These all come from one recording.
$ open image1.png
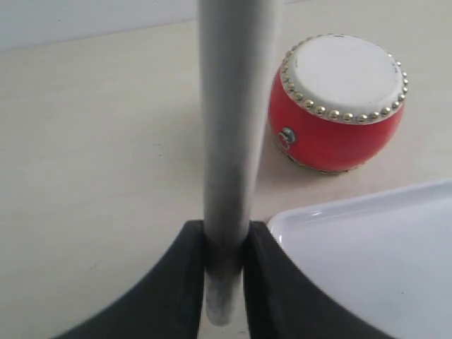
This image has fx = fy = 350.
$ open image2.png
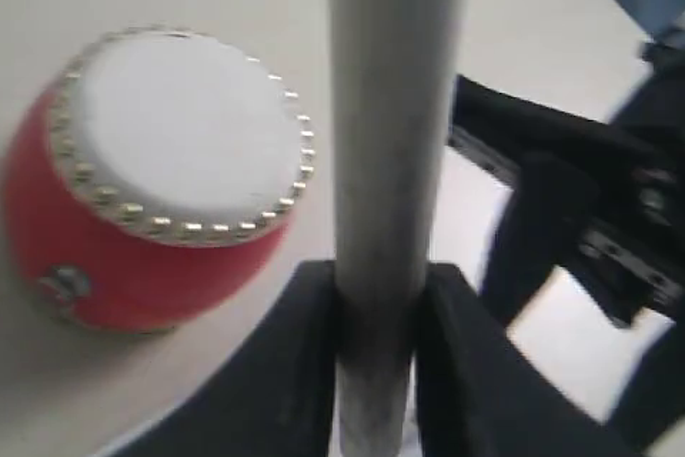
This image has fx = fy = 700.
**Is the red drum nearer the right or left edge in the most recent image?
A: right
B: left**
B

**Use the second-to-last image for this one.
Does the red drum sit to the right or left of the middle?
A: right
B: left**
A

